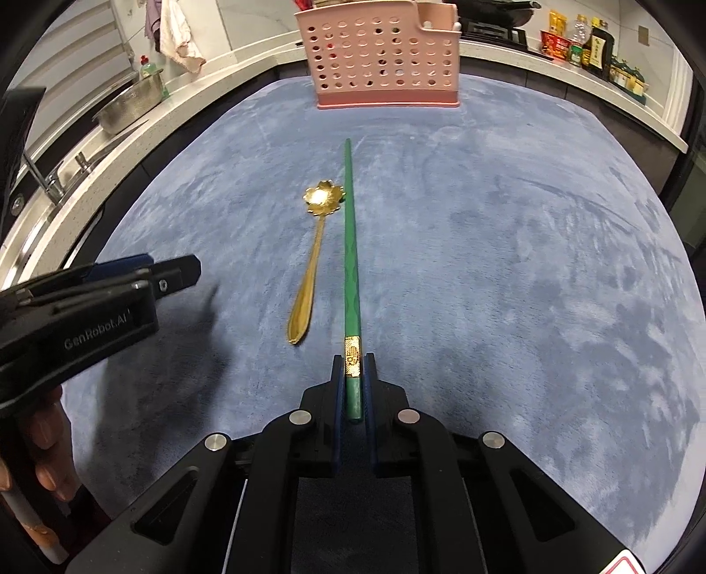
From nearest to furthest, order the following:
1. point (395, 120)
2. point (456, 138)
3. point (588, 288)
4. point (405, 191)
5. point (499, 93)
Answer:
point (588, 288), point (405, 191), point (456, 138), point (395, 120), point (499, 93)

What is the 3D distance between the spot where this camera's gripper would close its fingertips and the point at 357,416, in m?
0.022

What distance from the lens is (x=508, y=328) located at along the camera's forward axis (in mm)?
126

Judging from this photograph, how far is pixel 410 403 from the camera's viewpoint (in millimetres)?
117

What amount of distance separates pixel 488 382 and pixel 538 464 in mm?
51

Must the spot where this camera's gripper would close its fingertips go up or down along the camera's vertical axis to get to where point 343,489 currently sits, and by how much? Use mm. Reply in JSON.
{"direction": "down", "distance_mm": 49}

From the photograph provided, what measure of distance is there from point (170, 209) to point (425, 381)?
289mm

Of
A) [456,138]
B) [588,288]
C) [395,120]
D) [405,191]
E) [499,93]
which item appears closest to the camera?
[588,288]

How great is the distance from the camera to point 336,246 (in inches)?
6.66

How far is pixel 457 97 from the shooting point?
25.8 cm

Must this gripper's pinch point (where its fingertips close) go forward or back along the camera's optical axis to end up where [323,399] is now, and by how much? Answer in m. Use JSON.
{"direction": "back", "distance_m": 0.038}

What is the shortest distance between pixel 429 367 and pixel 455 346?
0.65 inches

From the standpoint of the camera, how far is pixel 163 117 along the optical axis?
0.316 m

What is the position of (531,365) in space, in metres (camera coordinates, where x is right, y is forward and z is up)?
(0.089, 0.114, -0.034)

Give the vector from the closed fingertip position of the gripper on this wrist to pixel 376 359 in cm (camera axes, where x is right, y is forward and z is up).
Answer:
(0.9, 0.1, 0.7)

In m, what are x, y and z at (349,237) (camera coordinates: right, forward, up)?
(-0.003, 0.168, 0.037)

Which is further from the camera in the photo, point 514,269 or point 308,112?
point 308,112

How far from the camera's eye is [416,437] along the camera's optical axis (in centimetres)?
6.9

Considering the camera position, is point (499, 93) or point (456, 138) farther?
point (499, 93)

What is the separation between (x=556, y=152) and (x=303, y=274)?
284 millimetres

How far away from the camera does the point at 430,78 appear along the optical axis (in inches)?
9.36

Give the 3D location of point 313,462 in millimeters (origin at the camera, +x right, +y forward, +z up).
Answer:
(-11, 65, -45)

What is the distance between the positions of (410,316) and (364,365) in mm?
38

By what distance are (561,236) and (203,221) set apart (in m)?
0.286

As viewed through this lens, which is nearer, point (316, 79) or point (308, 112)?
point (316, 79)

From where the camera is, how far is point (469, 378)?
4.63 inches

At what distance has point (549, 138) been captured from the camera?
0.217 metres
